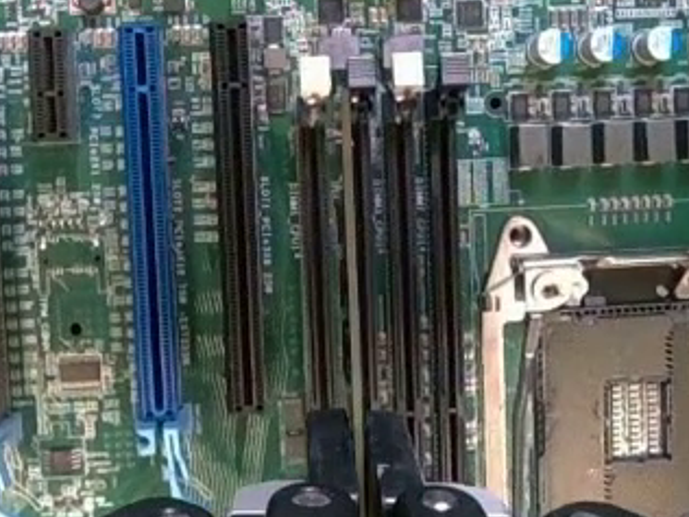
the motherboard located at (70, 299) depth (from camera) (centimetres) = 20.2
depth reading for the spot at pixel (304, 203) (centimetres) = 20.4
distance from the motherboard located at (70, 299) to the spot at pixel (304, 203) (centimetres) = 6.0
